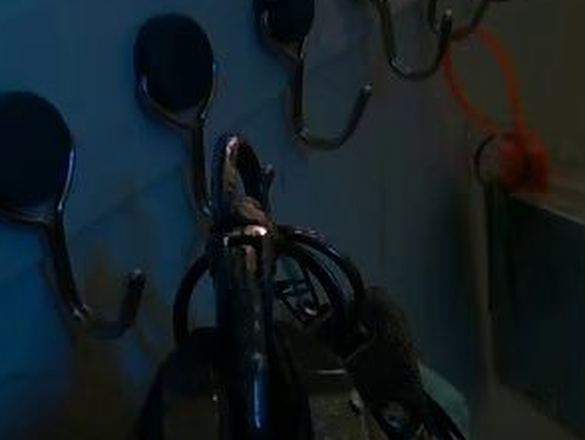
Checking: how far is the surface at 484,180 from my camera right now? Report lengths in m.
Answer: 0.289 metres
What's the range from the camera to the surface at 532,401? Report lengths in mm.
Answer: 313 millimetres
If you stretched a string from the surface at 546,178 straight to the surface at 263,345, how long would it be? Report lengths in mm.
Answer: 194 millimetres
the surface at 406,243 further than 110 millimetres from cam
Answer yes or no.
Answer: Yes
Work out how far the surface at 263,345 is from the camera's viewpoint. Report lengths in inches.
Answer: 3.9 inches
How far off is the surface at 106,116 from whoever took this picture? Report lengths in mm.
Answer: 142 millimetres
